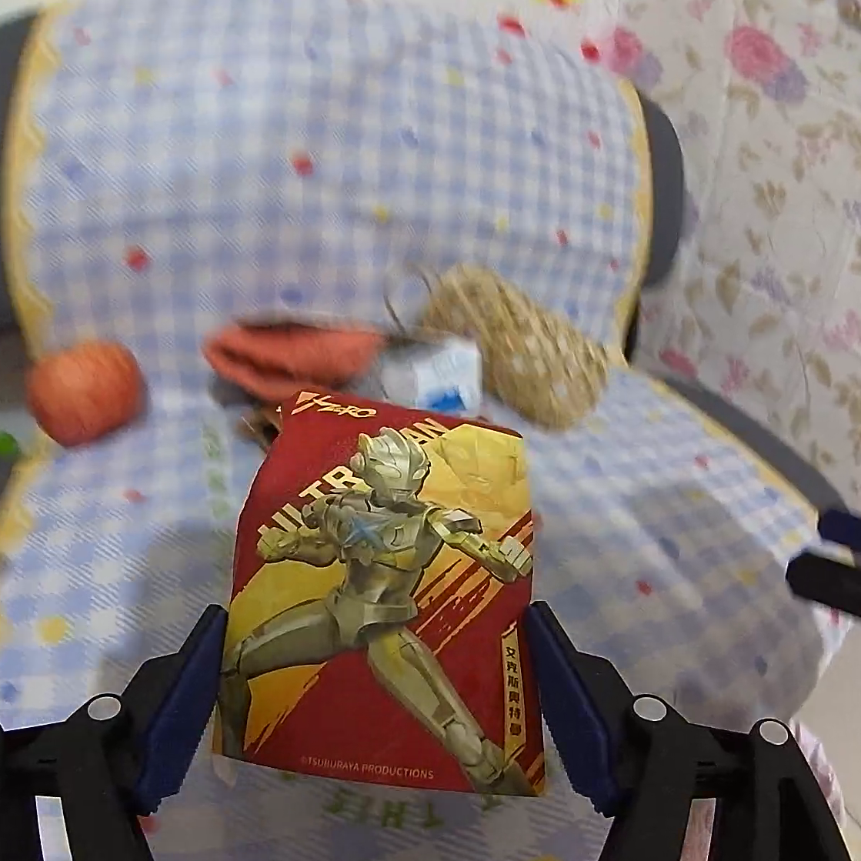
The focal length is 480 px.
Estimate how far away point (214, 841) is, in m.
0.110
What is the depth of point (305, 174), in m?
0.270
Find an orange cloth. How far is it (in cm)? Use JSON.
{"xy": [269, 360], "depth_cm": 26.6}
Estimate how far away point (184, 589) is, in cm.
18.7
